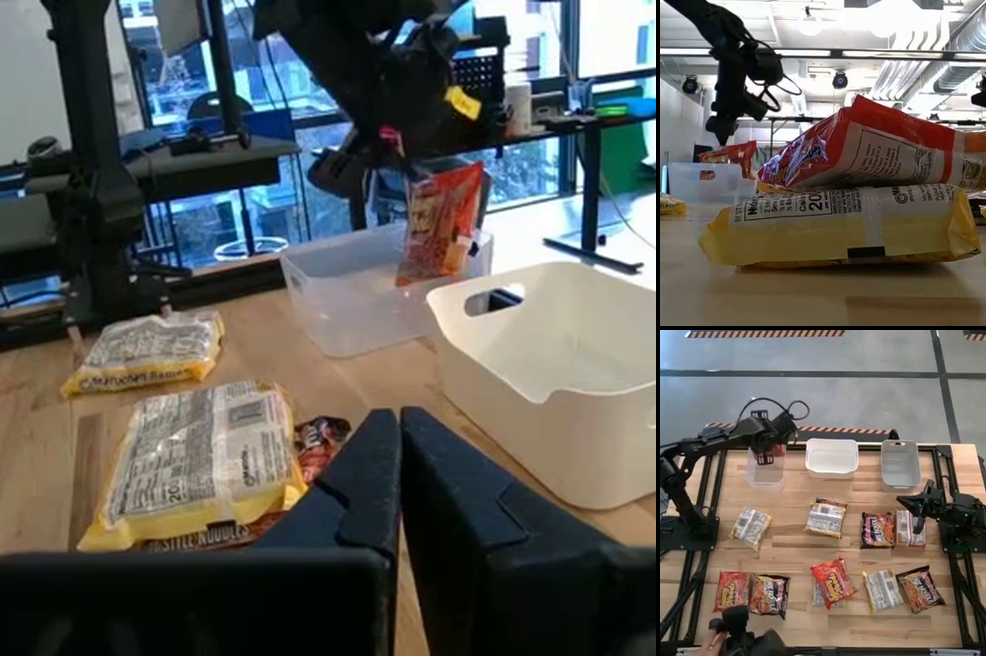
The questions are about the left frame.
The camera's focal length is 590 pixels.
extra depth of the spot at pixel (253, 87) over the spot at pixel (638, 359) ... 289.3 centimeters
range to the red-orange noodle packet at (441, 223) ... 58.7 centimeters
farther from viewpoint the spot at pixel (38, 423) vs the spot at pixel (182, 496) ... the spot at pixel (38, 423)
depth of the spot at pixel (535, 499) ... 6.9 centimeters
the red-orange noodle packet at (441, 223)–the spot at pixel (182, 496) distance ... 39.1 centimeters
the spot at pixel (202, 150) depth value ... 107.4 centimeters
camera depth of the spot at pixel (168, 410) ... 38.0 centimeters
